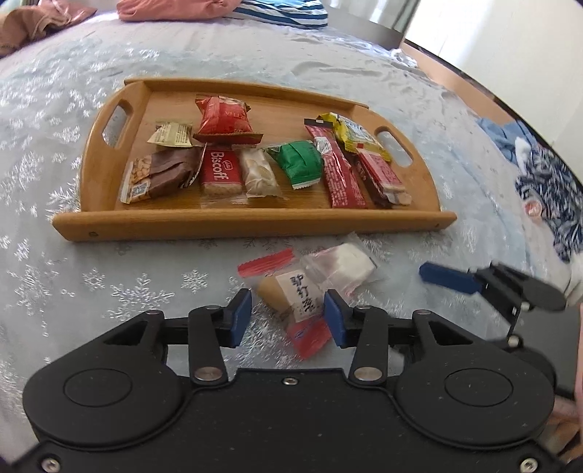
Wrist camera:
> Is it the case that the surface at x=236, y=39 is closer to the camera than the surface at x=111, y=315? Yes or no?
No
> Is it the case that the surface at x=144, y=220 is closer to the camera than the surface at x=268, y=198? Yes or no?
Yes
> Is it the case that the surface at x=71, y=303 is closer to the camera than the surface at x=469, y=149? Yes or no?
Yes
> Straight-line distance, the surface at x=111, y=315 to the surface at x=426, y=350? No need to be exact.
Roughly 17 centimeters
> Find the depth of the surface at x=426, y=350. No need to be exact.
Roughly 7 centimeters
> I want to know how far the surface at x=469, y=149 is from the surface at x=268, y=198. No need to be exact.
Roughly 57 centimeters
